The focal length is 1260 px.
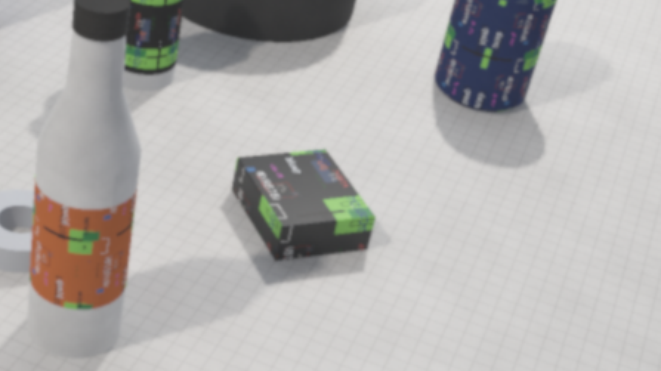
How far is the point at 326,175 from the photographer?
36.73 inches

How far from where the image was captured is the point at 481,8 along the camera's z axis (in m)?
1.06

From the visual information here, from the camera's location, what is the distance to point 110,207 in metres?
0.71

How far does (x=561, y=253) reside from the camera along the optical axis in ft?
3.15

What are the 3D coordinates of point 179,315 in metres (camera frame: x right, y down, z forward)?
(-0.099, 0.085, 0.820)

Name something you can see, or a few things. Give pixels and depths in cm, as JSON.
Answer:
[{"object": "jar", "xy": [497, 25], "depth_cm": 106.6}, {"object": "bottle", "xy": [85, 189], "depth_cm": 69.7}]

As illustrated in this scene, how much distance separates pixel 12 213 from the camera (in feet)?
2.81

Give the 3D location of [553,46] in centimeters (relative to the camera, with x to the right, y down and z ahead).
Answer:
(21.3, -13.3, 124.8)

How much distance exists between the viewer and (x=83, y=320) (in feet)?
2.46

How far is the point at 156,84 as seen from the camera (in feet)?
3.43

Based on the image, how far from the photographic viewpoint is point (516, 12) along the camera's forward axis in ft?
3.47
